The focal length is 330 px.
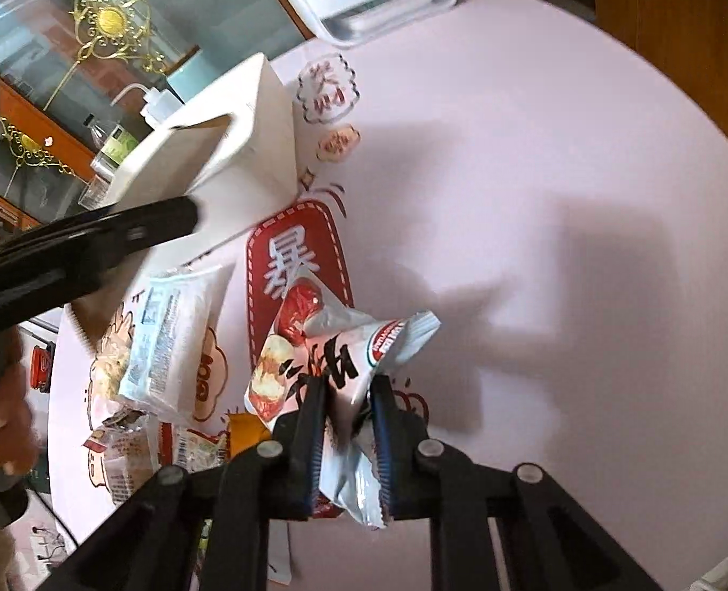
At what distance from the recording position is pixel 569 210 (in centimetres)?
19.5

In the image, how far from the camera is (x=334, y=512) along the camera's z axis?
0.173 m

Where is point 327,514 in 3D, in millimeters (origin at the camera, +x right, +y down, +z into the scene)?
(-22, 141, 176)

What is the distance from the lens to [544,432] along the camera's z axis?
155 mm

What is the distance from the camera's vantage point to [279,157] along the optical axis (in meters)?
0.275

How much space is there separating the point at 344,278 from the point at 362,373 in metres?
0.140

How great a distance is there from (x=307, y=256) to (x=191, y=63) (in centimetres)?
48.5

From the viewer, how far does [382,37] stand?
388 mm

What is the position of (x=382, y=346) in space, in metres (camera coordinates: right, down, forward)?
(0.006, 0.018, 0.114)

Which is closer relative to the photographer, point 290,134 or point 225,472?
point 225,472

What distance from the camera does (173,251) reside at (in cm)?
30.7

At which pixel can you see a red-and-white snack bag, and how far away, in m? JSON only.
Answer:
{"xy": [342, 360], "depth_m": 0.119}

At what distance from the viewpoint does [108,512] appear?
0.254 meters

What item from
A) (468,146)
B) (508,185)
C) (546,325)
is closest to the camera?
(546,325)

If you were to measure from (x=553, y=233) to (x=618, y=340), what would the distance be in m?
0.084

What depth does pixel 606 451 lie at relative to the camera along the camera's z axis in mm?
134

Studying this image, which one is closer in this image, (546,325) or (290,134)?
(546,325)

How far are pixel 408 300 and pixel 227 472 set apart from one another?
0.564 ft
